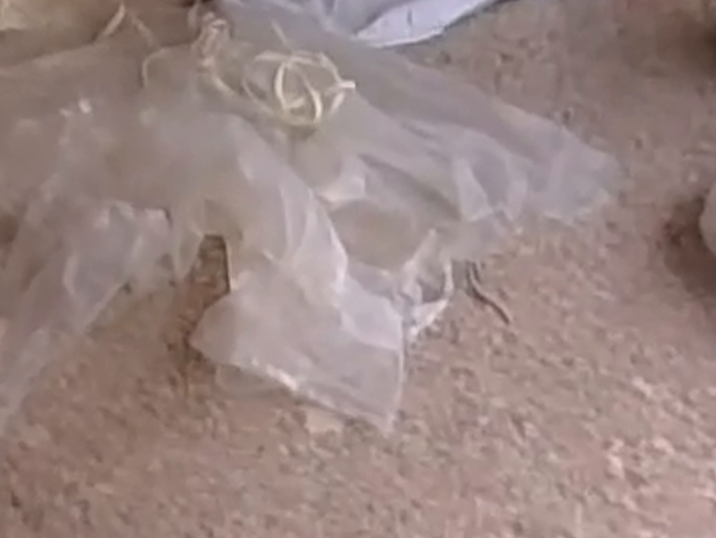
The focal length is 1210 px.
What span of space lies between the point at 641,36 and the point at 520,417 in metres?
0.628

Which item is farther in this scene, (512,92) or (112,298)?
(512,92)

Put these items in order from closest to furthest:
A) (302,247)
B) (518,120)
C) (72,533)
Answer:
(72,533), (302,247), (518,120)

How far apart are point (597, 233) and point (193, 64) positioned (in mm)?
472

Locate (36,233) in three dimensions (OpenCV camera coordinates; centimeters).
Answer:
(-30.5, -3.4, 112.8)

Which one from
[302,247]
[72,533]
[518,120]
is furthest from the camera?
[518,120]

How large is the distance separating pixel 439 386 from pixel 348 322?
0.322 feet

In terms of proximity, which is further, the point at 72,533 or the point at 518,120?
the point at 518,120

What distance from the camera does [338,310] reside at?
1084 millimetres

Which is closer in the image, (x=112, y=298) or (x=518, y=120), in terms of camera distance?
(x=112, y=298)

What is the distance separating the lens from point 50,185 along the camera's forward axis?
45.92 inches

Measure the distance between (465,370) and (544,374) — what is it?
7.1 cm

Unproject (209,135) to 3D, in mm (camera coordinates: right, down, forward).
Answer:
(-148, -131, 1195)

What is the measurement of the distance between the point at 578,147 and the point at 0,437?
2.211ft

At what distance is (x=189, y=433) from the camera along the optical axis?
40.77 inches

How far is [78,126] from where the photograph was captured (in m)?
1.253

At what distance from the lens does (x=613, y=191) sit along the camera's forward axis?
1292 mm

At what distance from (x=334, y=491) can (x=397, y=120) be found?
44.7cm

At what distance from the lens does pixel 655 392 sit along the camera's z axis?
1.092 m

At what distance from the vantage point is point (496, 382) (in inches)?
43.08

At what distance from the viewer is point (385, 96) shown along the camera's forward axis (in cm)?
130.9

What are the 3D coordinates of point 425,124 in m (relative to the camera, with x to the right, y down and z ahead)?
(0.069, -0.150, 1.283)

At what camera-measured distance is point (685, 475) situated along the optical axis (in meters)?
1.026
